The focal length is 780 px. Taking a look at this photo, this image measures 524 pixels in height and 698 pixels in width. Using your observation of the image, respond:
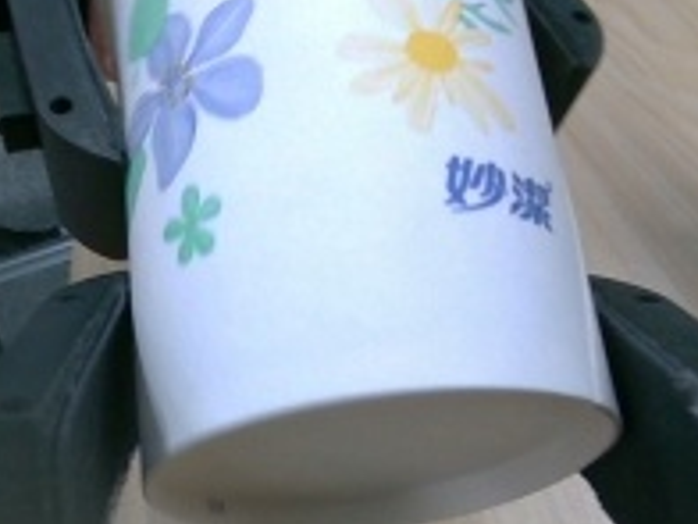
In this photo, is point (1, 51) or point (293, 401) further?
point (1, 51)

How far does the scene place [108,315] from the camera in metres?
0.078

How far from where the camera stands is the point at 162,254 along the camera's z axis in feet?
0.229

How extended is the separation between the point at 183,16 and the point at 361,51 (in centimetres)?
1.9

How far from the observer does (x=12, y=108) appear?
10.3 centimetres

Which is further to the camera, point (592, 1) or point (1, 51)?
point (592, 1)

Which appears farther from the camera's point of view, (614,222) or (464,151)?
(614,222)

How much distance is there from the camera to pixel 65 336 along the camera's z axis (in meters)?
0.073

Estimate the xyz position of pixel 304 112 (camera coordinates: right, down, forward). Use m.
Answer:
(-0.004, -0.013, 0.068)

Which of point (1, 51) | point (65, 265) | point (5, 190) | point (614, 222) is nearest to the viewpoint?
point (1, 51)

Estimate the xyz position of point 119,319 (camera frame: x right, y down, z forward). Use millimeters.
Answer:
(-24, 6, 77)

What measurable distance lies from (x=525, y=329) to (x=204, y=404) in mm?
28

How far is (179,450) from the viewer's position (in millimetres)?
67

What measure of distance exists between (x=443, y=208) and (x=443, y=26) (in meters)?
0.019

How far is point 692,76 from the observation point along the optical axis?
0.293 meters

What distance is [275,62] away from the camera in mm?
71

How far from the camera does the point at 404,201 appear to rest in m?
0.066

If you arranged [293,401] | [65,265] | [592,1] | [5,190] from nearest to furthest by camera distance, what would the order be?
1. [293,401]
2. [592,1]
3. [65,265]
4. [5,190]

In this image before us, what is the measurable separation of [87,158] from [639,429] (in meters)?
0.065

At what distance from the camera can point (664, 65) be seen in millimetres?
301

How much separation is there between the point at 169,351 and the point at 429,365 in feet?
0.075

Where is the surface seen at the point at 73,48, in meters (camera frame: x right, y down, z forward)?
(-0.037, -0.029, 0.102)
